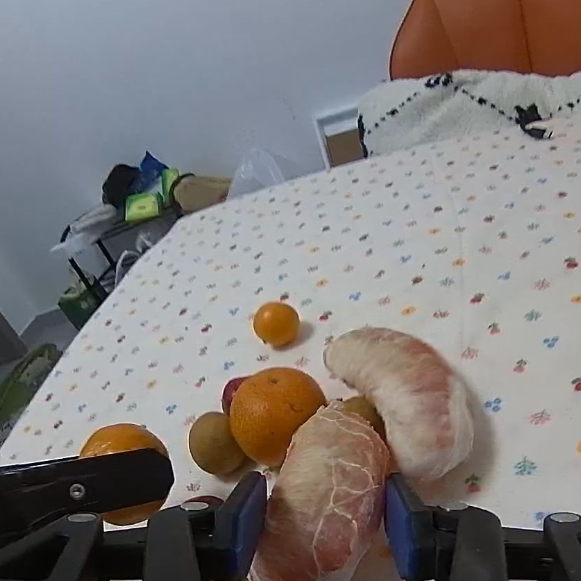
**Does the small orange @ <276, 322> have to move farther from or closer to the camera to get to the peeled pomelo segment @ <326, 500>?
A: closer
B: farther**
A

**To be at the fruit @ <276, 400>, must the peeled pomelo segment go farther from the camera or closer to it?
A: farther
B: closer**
A

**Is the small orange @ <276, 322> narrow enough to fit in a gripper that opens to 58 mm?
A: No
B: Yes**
B

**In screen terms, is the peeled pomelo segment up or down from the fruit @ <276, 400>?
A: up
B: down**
B

